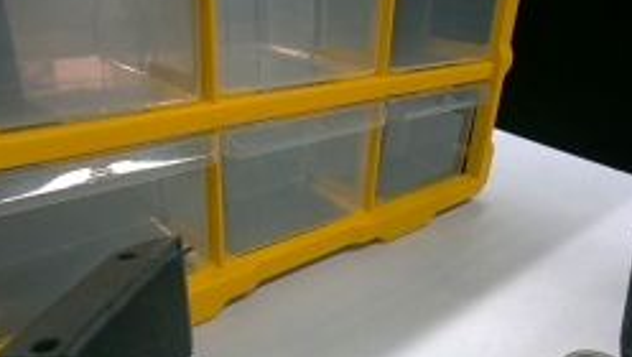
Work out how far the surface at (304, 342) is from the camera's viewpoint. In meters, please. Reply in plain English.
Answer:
I'd estimate 0.298 meters.
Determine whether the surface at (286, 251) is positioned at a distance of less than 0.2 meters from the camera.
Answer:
No.
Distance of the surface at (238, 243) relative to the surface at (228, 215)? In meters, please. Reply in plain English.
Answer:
It comes to 0.020 meters.
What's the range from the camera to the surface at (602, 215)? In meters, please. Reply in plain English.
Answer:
Around 0.462 meters.
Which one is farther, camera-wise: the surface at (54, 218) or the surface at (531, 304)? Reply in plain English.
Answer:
That would be the surface at (531, 304).
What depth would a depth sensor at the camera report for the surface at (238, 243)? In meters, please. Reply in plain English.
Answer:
Looks like 0.327 meters.
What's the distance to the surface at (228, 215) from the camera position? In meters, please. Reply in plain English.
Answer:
Somewhere near 0.316 meters.
